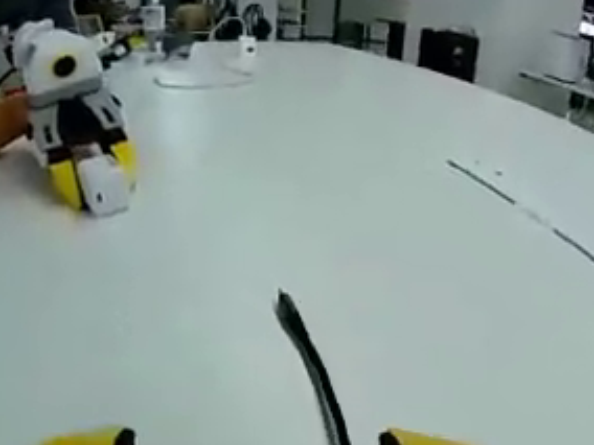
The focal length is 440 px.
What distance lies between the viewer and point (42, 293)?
0.239 meters

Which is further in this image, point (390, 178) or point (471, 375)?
point (390, 178)

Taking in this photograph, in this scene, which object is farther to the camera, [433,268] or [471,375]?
[433,268]

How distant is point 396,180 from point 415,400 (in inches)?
11.21

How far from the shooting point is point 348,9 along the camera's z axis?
5767 mm

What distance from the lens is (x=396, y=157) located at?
1.679ft

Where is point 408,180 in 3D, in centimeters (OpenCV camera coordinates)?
(11.6, -4.4, 44.7)

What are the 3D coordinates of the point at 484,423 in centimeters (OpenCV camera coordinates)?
(9.1, 9.3, 18.0)

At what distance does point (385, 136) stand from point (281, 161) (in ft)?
0.629

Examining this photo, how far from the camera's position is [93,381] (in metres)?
0.184

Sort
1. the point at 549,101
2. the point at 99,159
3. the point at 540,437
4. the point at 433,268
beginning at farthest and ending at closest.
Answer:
the point at 549,101 > the point at 99,159 > the point at 433,268 > the point at 540,437

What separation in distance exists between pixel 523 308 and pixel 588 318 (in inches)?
2.16

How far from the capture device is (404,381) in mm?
204

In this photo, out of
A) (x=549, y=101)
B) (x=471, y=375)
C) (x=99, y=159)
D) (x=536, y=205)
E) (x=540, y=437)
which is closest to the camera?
(x=540, y=437)

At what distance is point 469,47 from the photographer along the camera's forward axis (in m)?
2.660

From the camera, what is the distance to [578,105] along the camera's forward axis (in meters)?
2.412

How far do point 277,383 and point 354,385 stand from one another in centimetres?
3.7

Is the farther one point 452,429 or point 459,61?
point 459,61

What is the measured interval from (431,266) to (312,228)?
0.095m

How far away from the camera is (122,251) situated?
290 mm

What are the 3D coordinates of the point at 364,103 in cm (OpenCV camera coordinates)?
(12.5, -21.6, 77.9)

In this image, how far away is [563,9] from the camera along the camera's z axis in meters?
2.659

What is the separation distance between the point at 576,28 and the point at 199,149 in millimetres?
3617
